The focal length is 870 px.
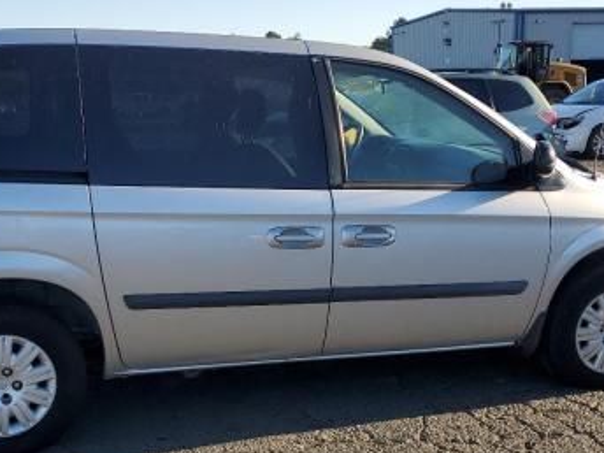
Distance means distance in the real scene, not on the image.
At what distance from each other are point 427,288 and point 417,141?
0.80 meters

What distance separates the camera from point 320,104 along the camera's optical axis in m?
4.27

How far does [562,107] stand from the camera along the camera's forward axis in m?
18.6

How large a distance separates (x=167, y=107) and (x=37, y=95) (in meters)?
0.58

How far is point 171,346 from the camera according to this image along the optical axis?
4014 mm

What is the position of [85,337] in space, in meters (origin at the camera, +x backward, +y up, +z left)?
(-4.01, -0.52, 1.02)

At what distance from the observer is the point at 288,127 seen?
165 inches

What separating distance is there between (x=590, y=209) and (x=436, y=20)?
3877cm

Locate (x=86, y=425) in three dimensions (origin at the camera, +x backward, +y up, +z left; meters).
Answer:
(-4.19, -0.98, 1.06)

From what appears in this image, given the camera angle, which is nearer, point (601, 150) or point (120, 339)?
point (120, 339)

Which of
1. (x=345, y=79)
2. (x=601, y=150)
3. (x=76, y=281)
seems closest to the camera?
(x=76, y=281)

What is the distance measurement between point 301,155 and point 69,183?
111cm

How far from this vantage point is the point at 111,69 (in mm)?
3924

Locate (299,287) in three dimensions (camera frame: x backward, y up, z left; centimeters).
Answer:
(-412, -29, 1)

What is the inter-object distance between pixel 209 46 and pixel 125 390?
1910 millimetres

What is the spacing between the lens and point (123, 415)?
4342 mm

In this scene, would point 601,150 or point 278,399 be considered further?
point 601,150

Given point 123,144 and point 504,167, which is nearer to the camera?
point 123,144

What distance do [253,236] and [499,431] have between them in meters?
1.52

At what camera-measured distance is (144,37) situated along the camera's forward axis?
4080mm

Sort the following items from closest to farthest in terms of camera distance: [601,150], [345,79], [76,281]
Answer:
[76,281]
[345,79]
[601,150]

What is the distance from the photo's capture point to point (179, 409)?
175 inches

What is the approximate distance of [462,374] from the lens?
5.03 meters
